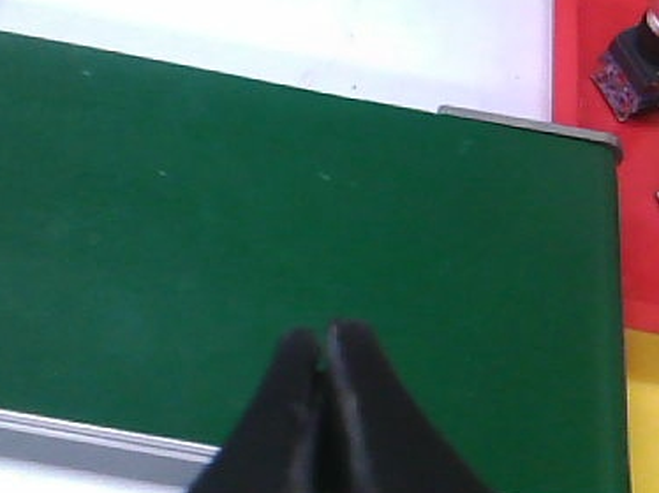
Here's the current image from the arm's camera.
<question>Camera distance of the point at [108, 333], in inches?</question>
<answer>11.8</answer>
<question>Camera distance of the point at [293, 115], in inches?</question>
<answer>13.6</answer>
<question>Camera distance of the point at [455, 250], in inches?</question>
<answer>13.0</answer>
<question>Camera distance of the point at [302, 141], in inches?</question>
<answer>13.4</answer>
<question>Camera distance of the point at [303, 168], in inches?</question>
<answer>13.2</answer>
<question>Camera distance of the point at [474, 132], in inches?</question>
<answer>13.9</answer>
